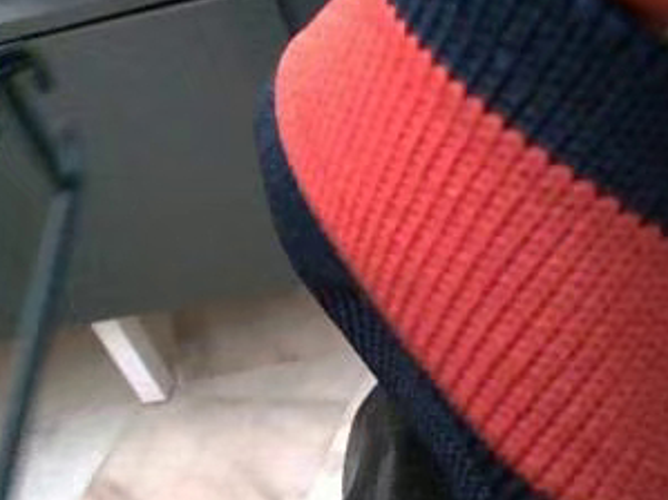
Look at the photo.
Q1. Let me know how far beyond pixel (423, 289) pixel (195, 467) sits along the viewing direction. (in centimetres) Number only.
A1. 108.0

Q2. Camera distance of pixel (412, 411)? (in centimetres) Number only.
A2. 6.3

Q3. Kindly provide the distance between pixel (193, 10) and pixel (220, 463). (in centimetres) Number only.
A3. 56.0

